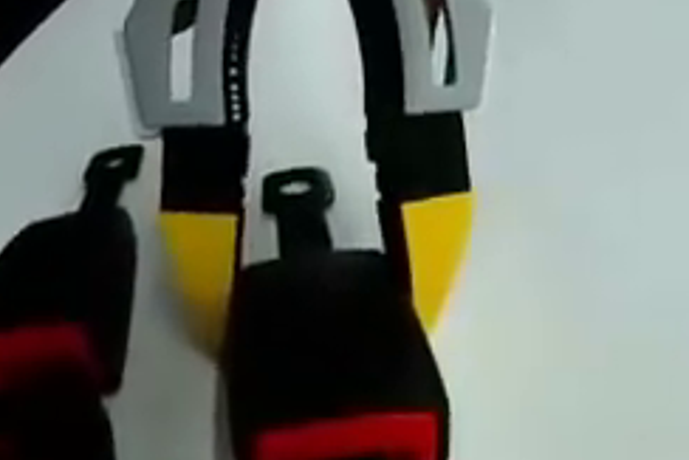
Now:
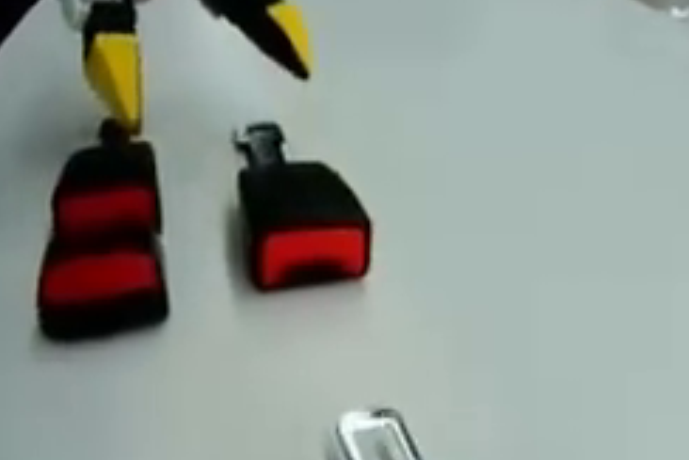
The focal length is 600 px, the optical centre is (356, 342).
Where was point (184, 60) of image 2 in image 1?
hidden
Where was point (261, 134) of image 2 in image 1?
[295, 188]
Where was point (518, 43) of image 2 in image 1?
[647, 35]
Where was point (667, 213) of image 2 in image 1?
out of view
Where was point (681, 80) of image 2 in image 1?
out of view
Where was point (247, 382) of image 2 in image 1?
out of view
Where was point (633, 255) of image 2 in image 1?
out of view
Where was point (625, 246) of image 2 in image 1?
out of view
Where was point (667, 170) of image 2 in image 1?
out of view
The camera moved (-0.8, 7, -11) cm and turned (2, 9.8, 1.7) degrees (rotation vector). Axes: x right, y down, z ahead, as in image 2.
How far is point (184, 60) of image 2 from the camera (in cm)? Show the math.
Match in image 1: hidden, so can't triangulate
Depth ≈ 46.1 cm
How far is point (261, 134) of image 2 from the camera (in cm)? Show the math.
Match in image 1: (295, 188)
Lens distortion: too large to triangulate
Depth ≈ 35.2 cm
